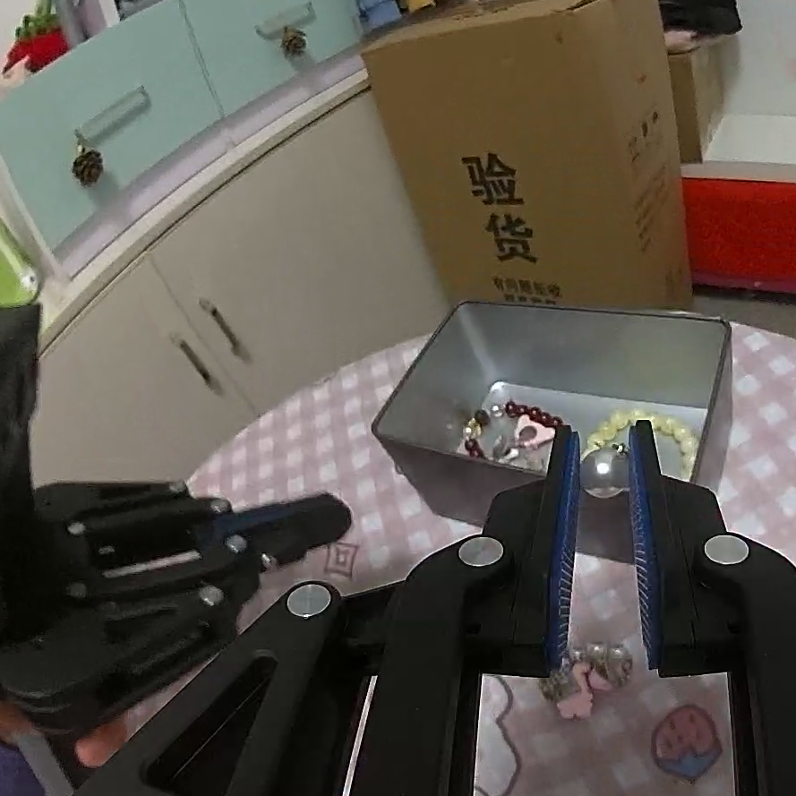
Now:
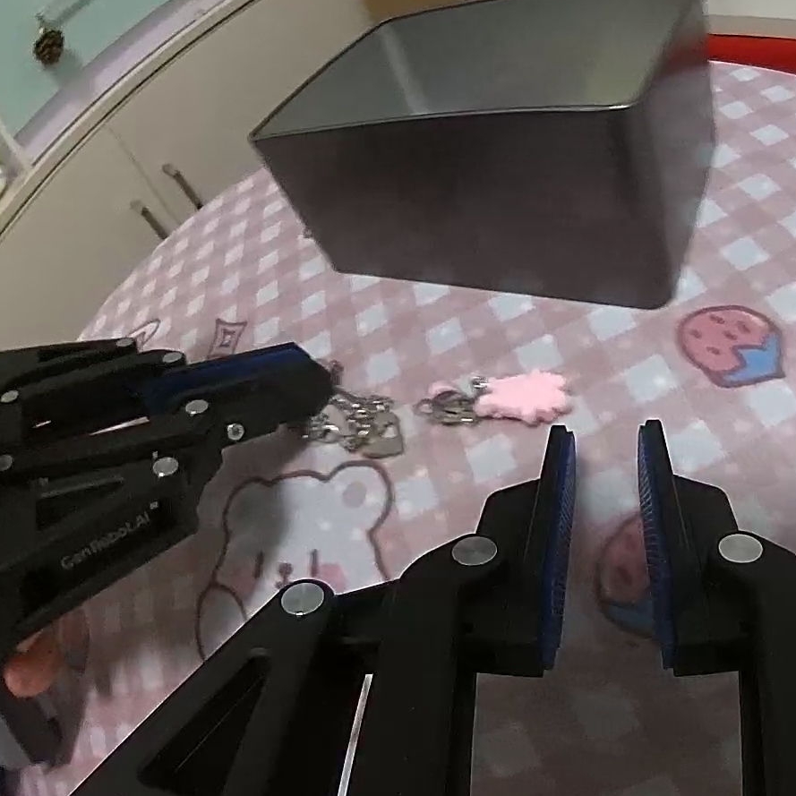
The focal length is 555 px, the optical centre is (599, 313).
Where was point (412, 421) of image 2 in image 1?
hidden
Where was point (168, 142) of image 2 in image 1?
[205, 277]
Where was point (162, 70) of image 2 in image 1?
[200, 206]
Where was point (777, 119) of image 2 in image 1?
[780, 395]
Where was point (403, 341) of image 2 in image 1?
hidden
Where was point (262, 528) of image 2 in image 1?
hidden
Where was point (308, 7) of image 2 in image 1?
[337, 149]
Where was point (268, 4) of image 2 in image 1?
[300, 145]
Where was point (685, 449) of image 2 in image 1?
hidden
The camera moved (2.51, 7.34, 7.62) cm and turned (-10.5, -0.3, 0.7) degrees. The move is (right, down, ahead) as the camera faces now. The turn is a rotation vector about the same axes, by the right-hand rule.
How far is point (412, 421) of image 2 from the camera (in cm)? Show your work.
Match in image 1: hidden, so can't triangulate
Depth ≈ 15.8 cm
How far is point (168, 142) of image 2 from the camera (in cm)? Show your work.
Match in image 1: (205, 277)
Lens distortion: too large to triangulate
Depth ≈ 57.7 cm
